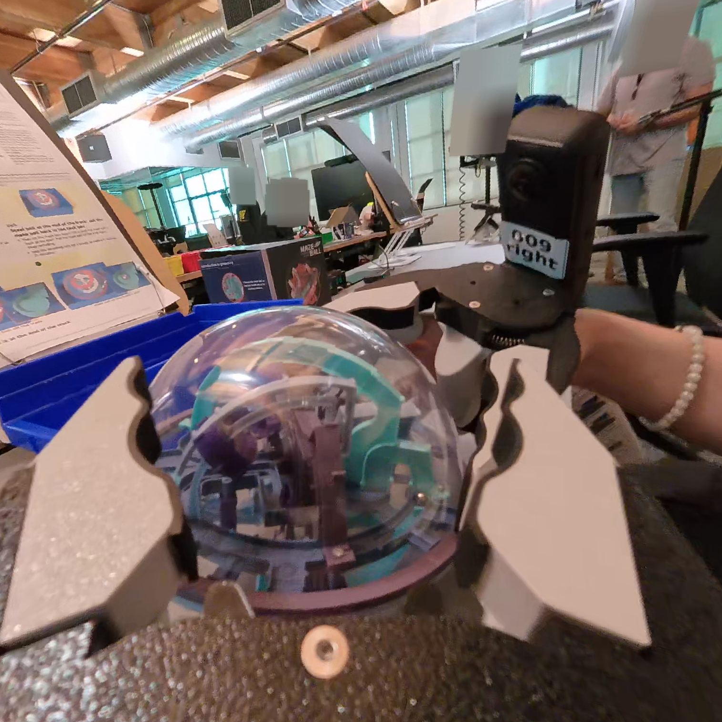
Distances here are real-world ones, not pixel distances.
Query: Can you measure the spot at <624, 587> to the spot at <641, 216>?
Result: About 162.7 cm.
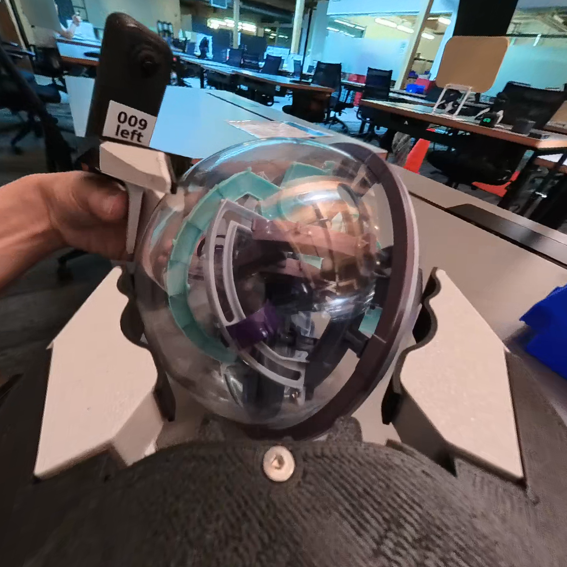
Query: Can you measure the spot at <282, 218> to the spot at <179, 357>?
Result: About 7.2 cm.
